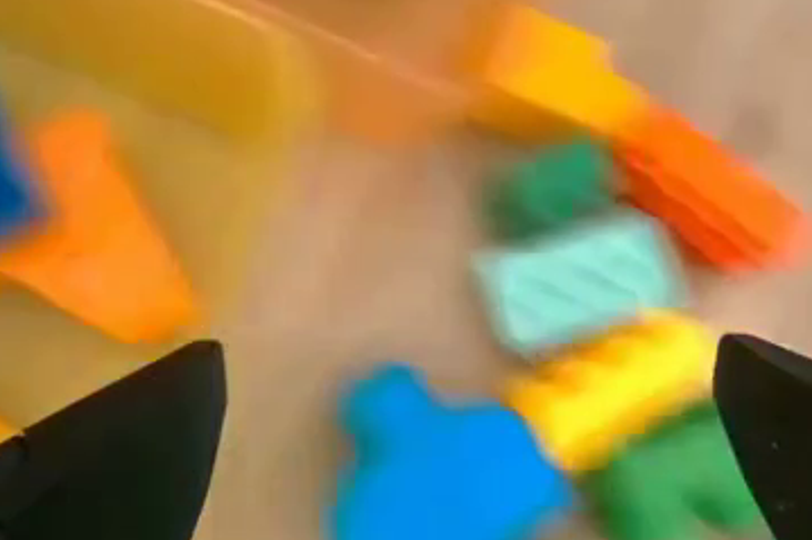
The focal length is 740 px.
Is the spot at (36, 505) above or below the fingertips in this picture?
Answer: In the picture, the spot at (36, 505) is below the fingertips.
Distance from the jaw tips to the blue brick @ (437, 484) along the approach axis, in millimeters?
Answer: Close to 67 millimeters.
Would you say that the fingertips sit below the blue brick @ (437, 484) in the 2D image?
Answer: No.
